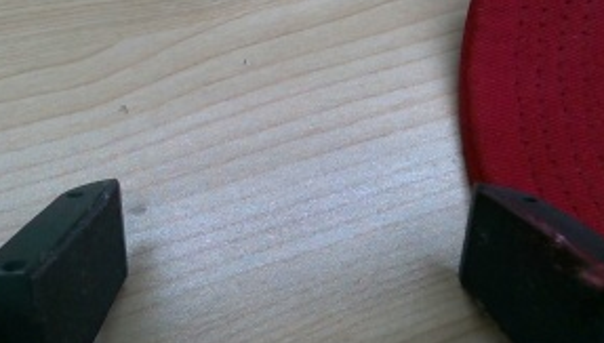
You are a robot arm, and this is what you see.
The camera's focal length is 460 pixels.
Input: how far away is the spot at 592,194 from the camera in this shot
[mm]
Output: Approximately 142 mm.
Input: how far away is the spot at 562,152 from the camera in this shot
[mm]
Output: Approximately 157 mm.
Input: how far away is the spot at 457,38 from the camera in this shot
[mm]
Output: Approximately 185 mm.
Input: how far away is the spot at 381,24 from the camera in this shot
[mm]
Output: Approximately 183 mm.
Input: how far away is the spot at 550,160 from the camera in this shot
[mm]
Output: Approximately 153 mm.
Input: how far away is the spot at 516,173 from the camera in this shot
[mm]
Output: Approximately 147 mm.
